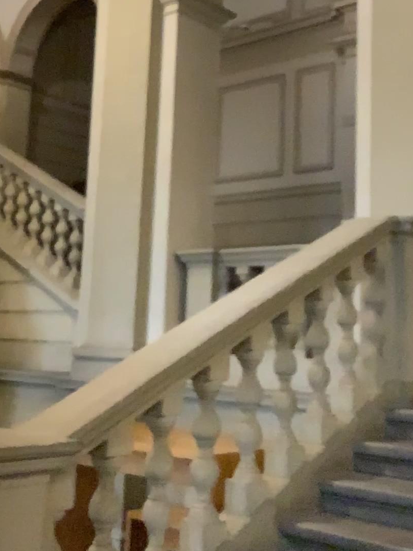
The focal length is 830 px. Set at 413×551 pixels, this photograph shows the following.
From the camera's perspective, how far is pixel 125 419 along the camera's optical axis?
3.04 m

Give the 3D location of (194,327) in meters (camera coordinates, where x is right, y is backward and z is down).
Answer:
(-0.05, -3.35, 0.21)

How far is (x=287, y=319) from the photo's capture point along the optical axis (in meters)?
3.96

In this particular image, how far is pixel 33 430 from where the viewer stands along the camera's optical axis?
8.59ft

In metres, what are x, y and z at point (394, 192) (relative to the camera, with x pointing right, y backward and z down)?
(1.13, -4.96, -0.50)

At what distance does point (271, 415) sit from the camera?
3.85 metres

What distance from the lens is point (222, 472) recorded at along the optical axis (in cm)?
396

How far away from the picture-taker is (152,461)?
320 centimetres

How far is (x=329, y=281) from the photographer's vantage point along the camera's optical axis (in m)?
4.21

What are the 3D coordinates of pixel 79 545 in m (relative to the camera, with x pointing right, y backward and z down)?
(-0.43, -2.92, 0.92)

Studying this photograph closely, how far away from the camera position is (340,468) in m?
4.00

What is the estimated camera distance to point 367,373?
4.46m
